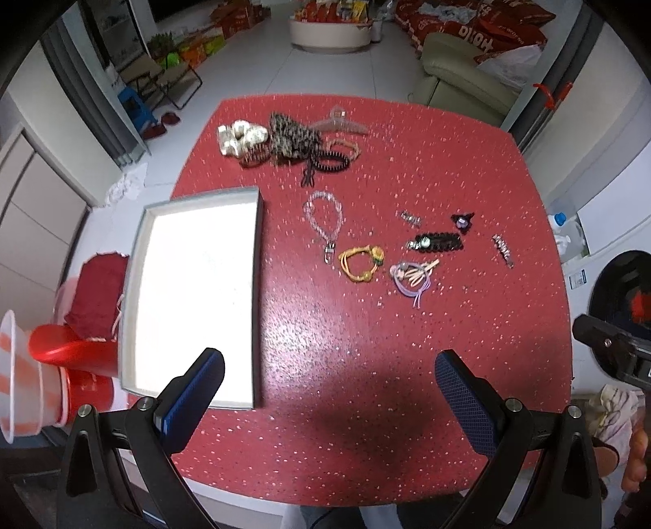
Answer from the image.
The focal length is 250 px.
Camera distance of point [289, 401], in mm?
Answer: Close to 276mm.
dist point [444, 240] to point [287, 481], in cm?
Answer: roughly 40.0cm
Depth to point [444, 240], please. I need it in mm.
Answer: 343mm from the camera.
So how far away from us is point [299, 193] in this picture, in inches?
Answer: Depth: 14.5in.
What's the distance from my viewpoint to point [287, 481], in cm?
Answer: About 24.0cm from the camera.
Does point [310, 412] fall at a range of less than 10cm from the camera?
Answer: No
